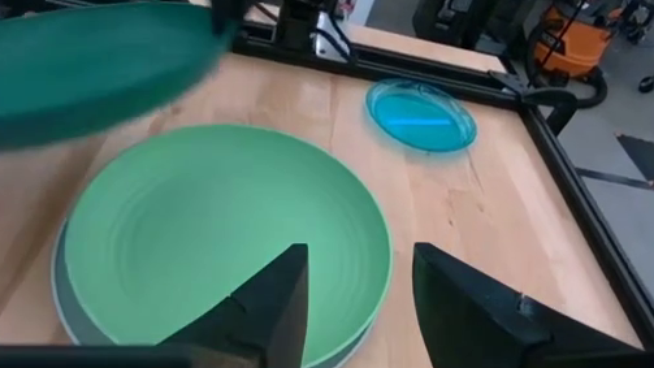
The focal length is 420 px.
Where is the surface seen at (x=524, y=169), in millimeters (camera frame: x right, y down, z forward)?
(261, -19, 562)

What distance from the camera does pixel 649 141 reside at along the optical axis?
284.9 cm

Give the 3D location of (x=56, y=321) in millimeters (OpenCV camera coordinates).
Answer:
(-190, 97, 286)

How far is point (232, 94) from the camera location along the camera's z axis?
1.719 feet

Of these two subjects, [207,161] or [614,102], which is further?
[614,102]

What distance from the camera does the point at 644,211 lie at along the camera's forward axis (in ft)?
7.476

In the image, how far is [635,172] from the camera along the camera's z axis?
2.514 metres

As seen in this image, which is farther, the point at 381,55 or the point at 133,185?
the point at 381,55

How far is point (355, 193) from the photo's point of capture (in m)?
0.398

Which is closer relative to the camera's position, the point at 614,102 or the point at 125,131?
the point at 125,131

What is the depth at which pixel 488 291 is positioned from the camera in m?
0.077

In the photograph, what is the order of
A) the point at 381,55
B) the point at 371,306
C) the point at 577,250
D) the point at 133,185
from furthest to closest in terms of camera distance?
the point at 381,55 > the point at 577,250 > the point at 133,185 > the point at 371,306

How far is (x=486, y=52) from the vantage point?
303.1 centimetres

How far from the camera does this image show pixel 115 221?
333mm

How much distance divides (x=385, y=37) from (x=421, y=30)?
2.579 metres

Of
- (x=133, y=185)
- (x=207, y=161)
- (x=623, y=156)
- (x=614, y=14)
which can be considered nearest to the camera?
(x=133, y=185)

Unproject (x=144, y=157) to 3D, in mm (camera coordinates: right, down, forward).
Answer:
(-165, -23, 375)

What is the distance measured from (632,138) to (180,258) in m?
3.293

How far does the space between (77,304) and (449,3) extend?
3113 millimetres

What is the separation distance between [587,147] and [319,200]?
107.02 inches

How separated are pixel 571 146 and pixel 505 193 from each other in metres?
2.416

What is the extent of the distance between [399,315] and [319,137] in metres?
0.235

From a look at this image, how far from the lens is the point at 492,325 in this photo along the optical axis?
0.066 meters
